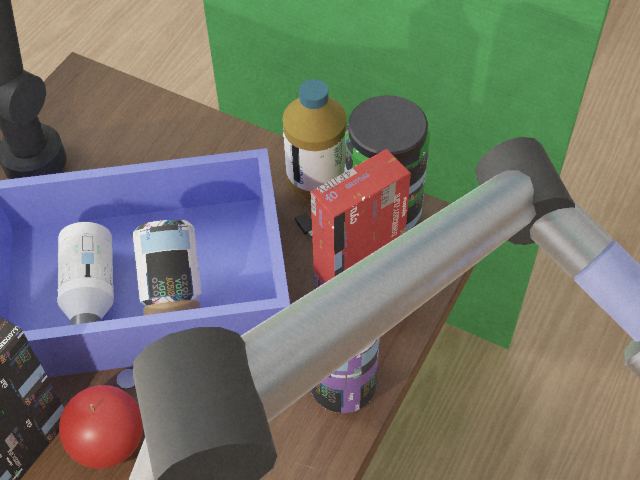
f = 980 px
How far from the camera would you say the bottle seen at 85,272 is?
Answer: 980 millimetres.
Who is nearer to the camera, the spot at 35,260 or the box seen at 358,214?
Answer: The box seen at 358,214.
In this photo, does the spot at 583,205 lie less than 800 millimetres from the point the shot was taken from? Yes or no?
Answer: No.
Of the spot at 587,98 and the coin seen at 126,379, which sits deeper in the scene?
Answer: The spot at 587,98.
